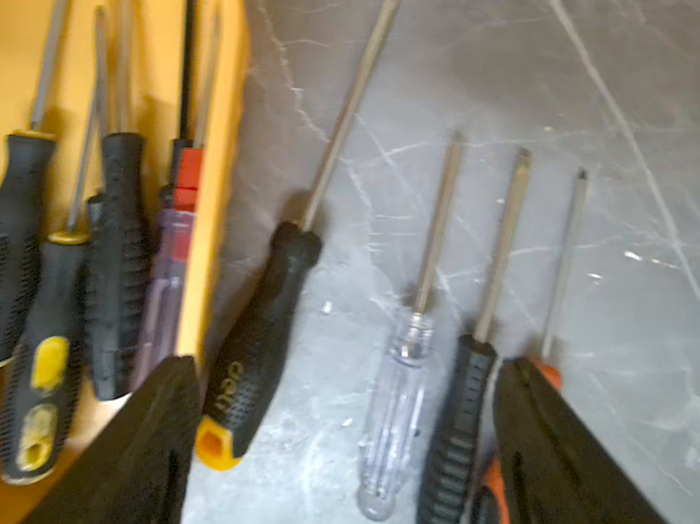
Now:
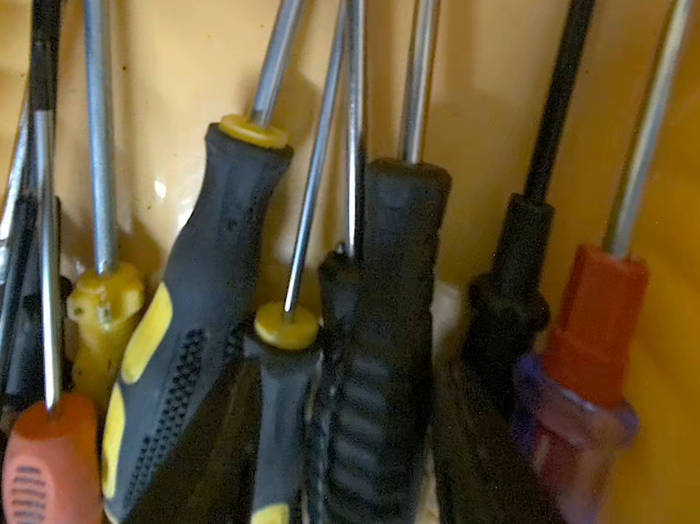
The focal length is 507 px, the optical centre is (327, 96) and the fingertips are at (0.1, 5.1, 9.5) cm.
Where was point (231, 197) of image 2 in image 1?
[20, 165]
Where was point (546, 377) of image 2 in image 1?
[171, 209]
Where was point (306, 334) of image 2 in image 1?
[81, 238]
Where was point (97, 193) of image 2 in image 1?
out of view
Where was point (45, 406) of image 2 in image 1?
out of view
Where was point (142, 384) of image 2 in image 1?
out of view
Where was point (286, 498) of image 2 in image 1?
[65, 333]
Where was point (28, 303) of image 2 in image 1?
out of view
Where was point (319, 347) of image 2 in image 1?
[81, 241]
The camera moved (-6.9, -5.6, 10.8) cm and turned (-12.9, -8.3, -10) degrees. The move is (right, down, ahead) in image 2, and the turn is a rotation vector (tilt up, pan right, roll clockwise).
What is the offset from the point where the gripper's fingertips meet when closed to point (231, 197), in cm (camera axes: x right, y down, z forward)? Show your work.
Same point in image 1: (20, 165)
Lens distortion: small
With the camera's turn undone = (20, 165) rotated by (12.9, 8.3, 10) degrees = (114, 5)
Parallax in y = 5 - 197 = -192 px
Pixels from centre = 5 - 96 = -91 px
Depth = (focal length * move down - pixels from centre * move ahead) / parallax = (507 * (-5.6) - (-91) * 10.8) / (-192) = (-2839.2 - (-982.8)) / (-192) = -1856.4 / (-192) = 9.7 cm
Right of the camera = (x - centre x) * depth / focal length = (231 - 327) * 9.7 / 507 = -1.8 cm
Down from the camera = (y - centre y) * depth / focal length = (197 - 96) * 9.7 / 507 = 1.9 cm
From the fingertips = (right, down, depth) - fingertips = (-1.8, 1.9, 9.7) - (0.1, 5.1, 9.5) = (-1.9, -3.2, 0.2) cm
Between the fingers? no
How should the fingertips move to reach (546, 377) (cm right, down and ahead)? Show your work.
Same point in image 1: (171, 209)
Lens distortion: small
With the camera's turn undone = (171, 209) rotated by (12.9, 8.3, 10) degrees = (244, 71)
Parallax in y = 71 - 377 = -306 px
Pixels from centre = 71 - 96 = -25 px
Depth = (focal length * move down - pixels from centre * move ahead) / parallax = (507 * (-5.6) - (-25) * 10.8) / (-306) = (-2839.2 - (-270)) / (-306) = -2569.2 / (-306) = 8.4 cm
Right of the camera ≈ 3.6 cm
Down from the camera ≈ 4.4 cm
From the fingertips = (right, down, depth) - fingertips = (3.6, 4.4, 8.4) - (0.1, 5.1, 9.5) = (3.5, -0.7, -1.1) cm
Between the fingers? maybe
